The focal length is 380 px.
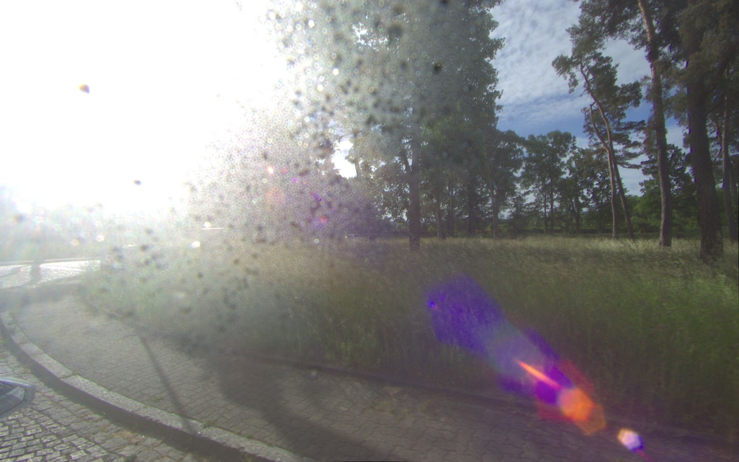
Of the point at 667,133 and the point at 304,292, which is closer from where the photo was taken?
the point at 304,292

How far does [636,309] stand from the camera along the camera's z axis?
139 inches

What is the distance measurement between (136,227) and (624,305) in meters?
55.7

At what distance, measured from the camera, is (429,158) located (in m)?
20.3

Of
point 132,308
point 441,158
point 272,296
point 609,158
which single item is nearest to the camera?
point 272,296

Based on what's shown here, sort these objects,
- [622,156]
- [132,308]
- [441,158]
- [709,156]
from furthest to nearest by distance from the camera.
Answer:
[622,156] → [441,158] → [709,156] → [132,308]

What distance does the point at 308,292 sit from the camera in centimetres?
520

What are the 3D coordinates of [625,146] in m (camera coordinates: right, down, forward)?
(31.18, -10.75, 46.06)

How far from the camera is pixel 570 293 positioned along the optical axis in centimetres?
445

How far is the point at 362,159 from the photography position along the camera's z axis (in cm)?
2357

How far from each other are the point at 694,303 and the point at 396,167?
15716 millimetres

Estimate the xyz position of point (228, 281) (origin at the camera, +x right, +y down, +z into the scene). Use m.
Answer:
(-1.99, 0.59, 5.31)

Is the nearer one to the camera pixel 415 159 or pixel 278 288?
pixel 278 288

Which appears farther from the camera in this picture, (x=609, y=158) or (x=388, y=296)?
(x=609, y=158)

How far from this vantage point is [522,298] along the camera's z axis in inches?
150

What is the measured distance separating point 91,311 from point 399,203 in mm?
16816

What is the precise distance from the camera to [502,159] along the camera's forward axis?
4561cm

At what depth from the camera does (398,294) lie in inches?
173

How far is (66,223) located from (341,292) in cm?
6867

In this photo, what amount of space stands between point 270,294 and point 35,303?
6.37 meters

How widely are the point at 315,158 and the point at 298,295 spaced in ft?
50.3

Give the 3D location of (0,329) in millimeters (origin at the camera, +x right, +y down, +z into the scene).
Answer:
(-6262, 1491, 6398)

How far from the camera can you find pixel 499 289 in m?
4.12
